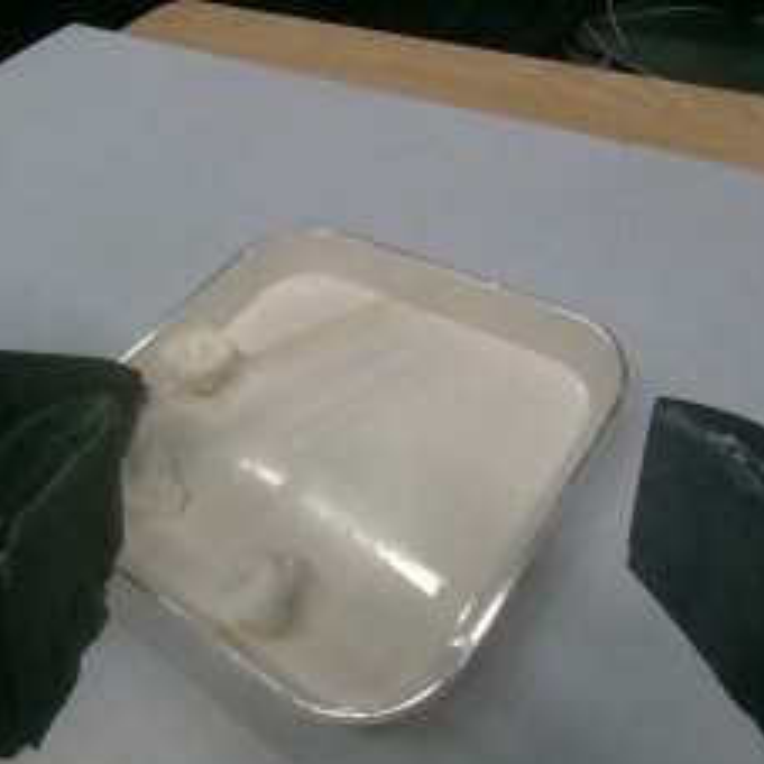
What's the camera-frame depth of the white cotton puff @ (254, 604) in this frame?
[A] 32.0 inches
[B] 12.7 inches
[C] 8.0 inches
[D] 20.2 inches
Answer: [C]
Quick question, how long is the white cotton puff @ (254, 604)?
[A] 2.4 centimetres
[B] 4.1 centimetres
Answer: [A]
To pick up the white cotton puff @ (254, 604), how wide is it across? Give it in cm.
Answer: 1.7 centimetres
